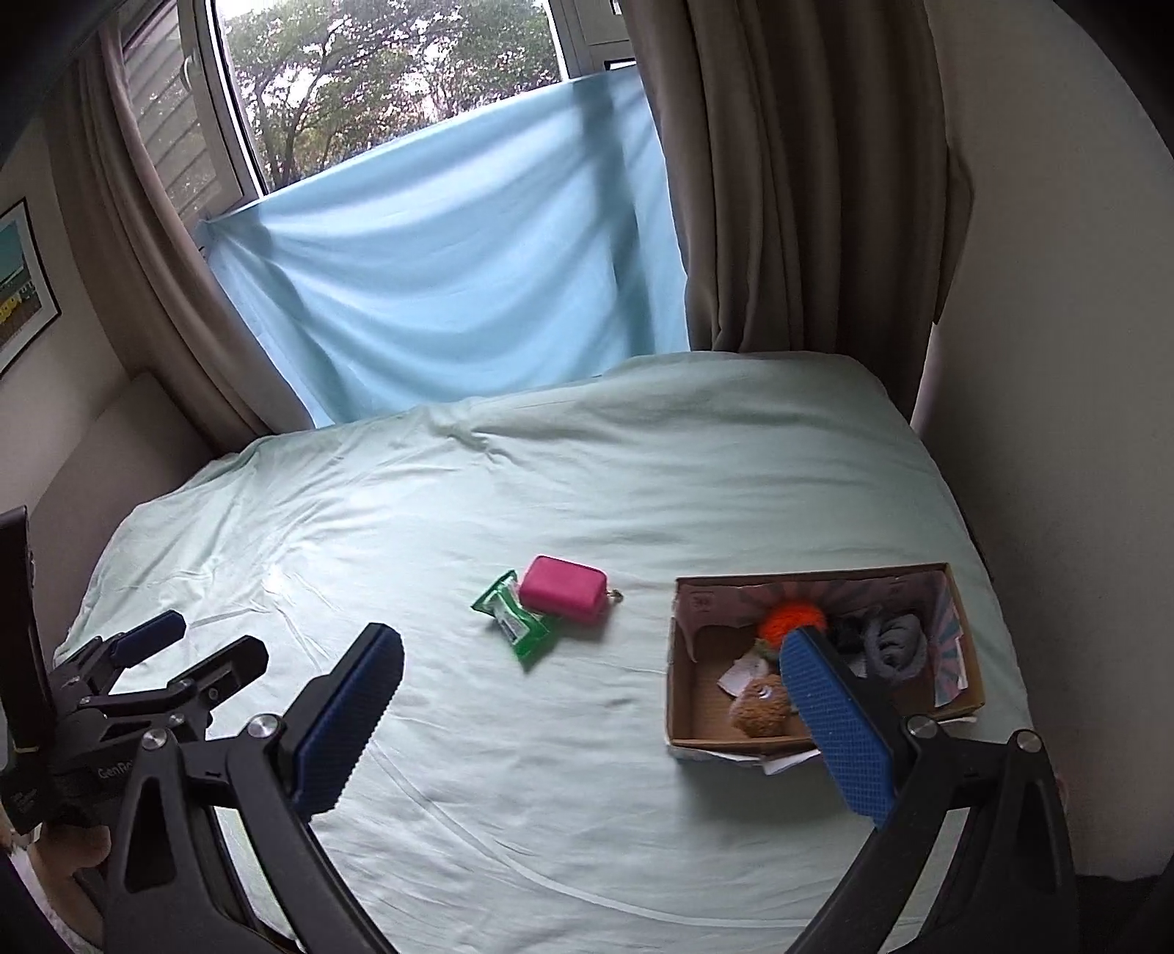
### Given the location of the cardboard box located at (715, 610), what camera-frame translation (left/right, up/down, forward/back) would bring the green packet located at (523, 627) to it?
21.7 cm right, 3.4 cm up and 6.2 cm back.

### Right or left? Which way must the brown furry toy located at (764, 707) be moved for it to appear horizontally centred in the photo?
Left.

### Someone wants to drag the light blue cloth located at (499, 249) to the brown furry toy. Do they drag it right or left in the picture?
Right.

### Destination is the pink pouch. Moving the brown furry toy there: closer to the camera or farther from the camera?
Farther.

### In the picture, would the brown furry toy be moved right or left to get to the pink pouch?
Left.

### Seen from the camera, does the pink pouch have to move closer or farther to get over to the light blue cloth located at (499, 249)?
Farther.

